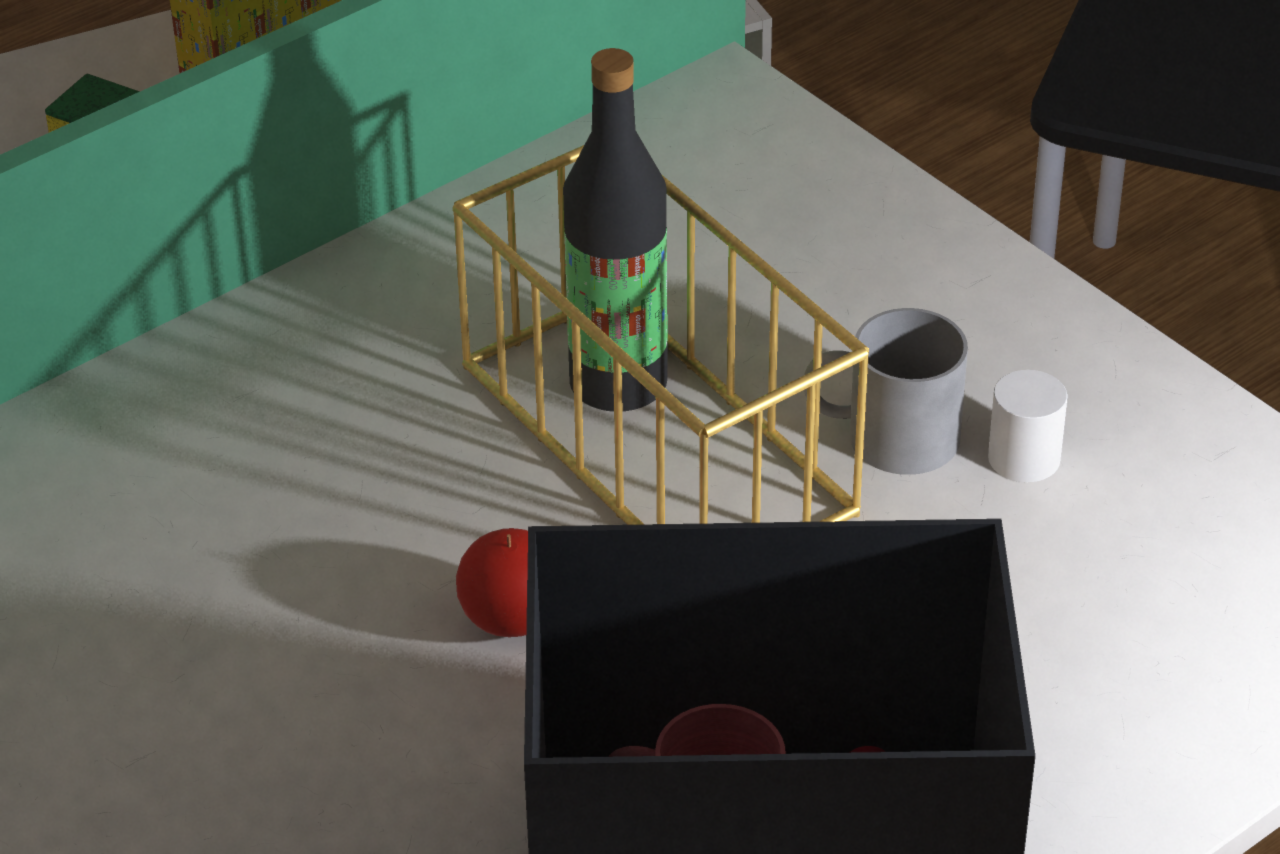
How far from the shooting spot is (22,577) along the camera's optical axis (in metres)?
2.248

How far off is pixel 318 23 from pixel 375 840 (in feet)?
2.236

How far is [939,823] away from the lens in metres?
1.860

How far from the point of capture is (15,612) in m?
2.222

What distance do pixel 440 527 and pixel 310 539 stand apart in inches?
3.76

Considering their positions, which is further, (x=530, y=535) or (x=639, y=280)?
(x=639, y=280)

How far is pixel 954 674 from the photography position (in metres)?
2.057

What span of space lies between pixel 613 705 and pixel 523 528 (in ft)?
0.803

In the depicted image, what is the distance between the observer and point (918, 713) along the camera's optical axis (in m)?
2.083

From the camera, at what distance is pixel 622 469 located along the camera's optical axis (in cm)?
225.6

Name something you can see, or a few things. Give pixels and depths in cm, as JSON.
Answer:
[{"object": "mug", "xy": [907, 390], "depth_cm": 226.3}, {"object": "bottle", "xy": [616, 241], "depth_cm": 226.2}]

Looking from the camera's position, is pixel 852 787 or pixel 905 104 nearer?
pixel 852 787

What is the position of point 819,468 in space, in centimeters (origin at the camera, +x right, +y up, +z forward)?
(13.4, -3.1, 231.2)

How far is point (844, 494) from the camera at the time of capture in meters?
2.289

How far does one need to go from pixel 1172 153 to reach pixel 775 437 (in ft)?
3.251

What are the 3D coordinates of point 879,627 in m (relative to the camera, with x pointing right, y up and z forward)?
(0.156, -0.131, 2.026)

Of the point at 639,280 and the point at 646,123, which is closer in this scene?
the point at 639,280

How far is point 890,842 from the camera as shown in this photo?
1871 millimetres
